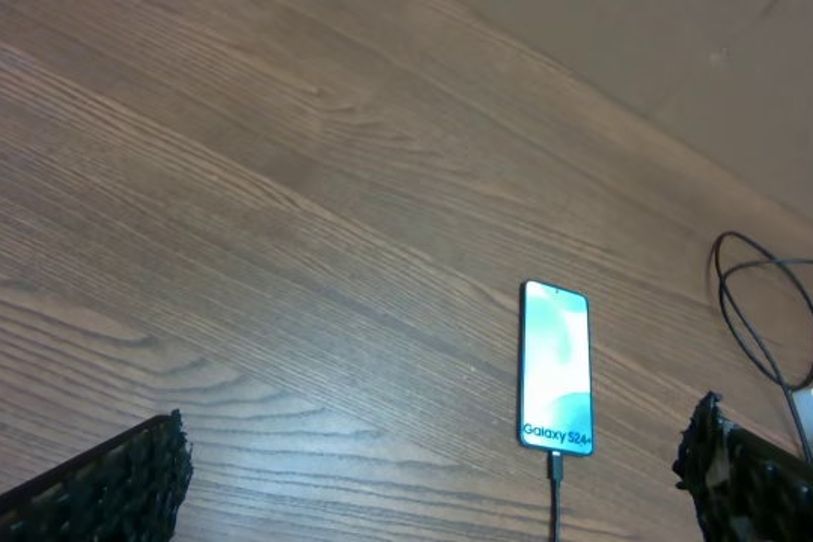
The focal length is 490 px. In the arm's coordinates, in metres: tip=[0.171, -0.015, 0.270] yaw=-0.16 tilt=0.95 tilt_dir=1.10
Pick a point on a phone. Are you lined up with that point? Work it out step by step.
Phone: at (556, 322)
Going straight down, the gripper lands at: (250, 478)
Error right in the picture ≈ 0.261 m
Error up in the picture ≈ 0.145 m
Picture right, in the arm's axes = (cos(yaw), sin(yaw)) = (cos(-0.16), sin(-0.16)) = (0.987, -0.159)
Picture up, in the arm's axes = (-sin(yaw), cos(yaw)) = (0.159, 0.987)
Move = error right × picture right + error up × picture up = 0.261 × (0.987, -0.159) + 0.145 × (0.159, 0.987) = (0.281, 0.102) m
Target = tip + move = (0.171, -0.015) + (0.281, 0.102) = (0.452, 0.087) m
Length of the move = √(0.281² + 0.102²) = 0.299 m
Lined up (within 0.02 m)? 0.299 ≥ 0.02, so no
